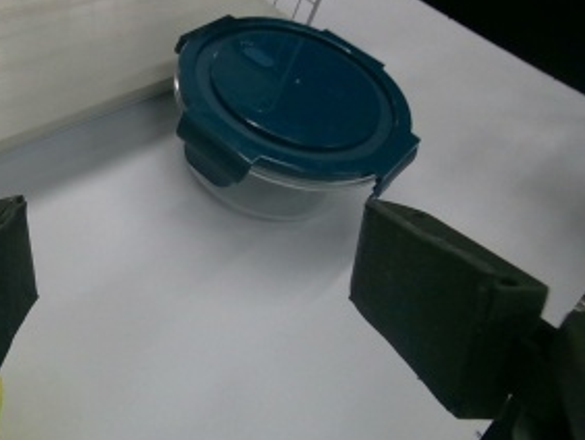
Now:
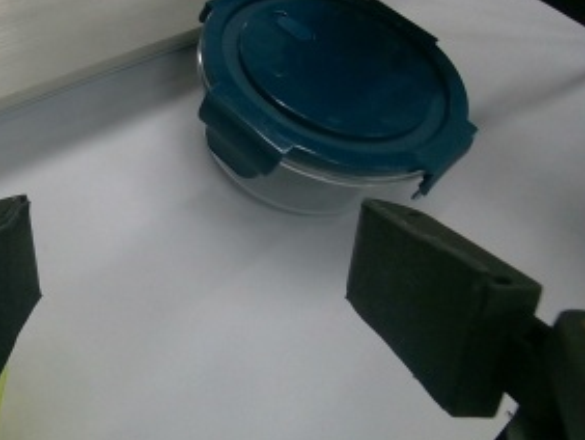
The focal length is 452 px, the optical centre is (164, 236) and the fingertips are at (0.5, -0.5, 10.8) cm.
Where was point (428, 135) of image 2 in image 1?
[378, 145]
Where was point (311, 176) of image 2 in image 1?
[278, 183]
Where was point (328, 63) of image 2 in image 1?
[289, 85]
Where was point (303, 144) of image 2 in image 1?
[270, 155]
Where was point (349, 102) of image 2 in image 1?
[308, 119]
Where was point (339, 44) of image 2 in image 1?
[298, 68]
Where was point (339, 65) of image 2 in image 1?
[298, 86]
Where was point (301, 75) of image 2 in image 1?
[266, 96]
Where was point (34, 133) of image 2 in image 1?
[28, 173]
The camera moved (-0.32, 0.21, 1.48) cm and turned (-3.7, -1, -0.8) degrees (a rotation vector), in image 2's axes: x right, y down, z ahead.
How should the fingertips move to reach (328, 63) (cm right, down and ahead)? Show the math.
In image 1: (289, 85)
Lens distortion: too large to triangulate
Depth by eye ≈ 23.8 cm
Right of the camera = (x − centre x) × depth / focal length = (328 − 164) × 23.8 / 452 = 8.6 cm
Down from the camera = (y − centre y) × depth / focal length = (63 − 236) × 23.8 / 452 = -9.1 cm
From the fingertips = (right, down, depth) − fingertips = (8.6, -9.1, 23.8) − (0.5, -0.5, 10.8) = (8.1, -8.6, 13.0) cm
Between the fingers? no
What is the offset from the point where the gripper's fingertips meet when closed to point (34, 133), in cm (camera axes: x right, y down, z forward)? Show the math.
In image 1: (28, 173)
Lens distortion: small
Corrected for the turn = (28, 173) rotated by (3.7, 1, 0.8) degrees = (36, 141)
Disparity in y = 141 − 133 = 8 px, too small to triangulate
Depth by eye ≈ 27.4 cm
Right of the camera = (x − centre x) × depth / focal length = (34 − 164) × 27.4 / 452 = -7.9 cm
Down from the camera = (y − centre y) × depth / focal length = (133 − 236) × 27.4 / 452 = -6.2 cm
From the fingertips = (right, down, depth) − fingertips = (-7.9, -6.2, 27.4) − (0.5, -0.5, 10.8) = (-8.4, -5.7, 16.6) cm
Between the fingers? no
